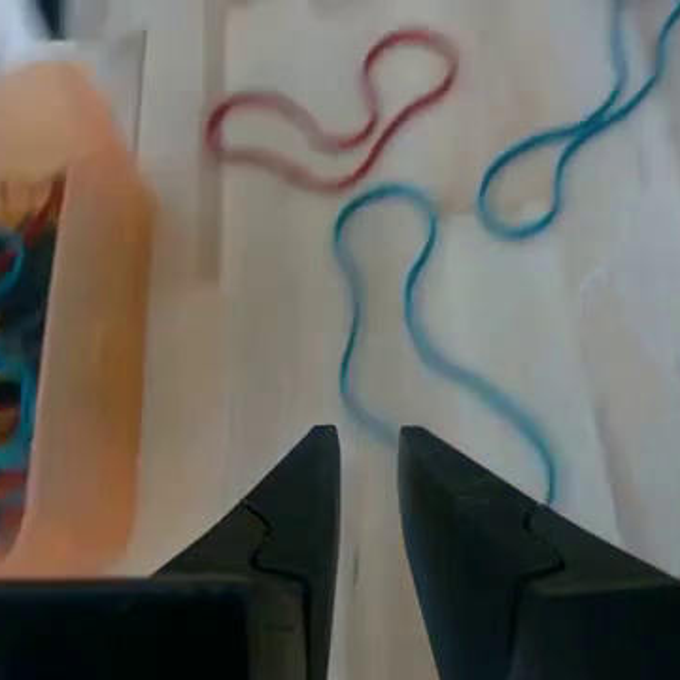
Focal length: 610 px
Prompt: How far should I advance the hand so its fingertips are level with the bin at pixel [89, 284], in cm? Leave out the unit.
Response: 10.5

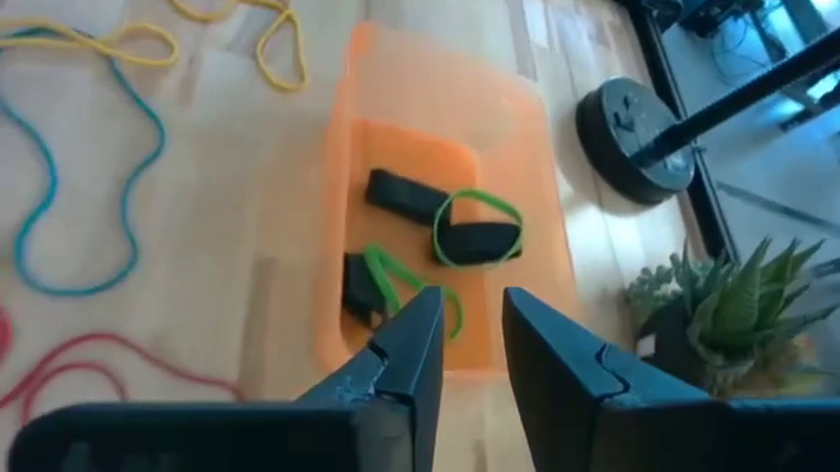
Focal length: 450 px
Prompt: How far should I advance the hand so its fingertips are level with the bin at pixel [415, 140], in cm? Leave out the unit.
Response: 22.0

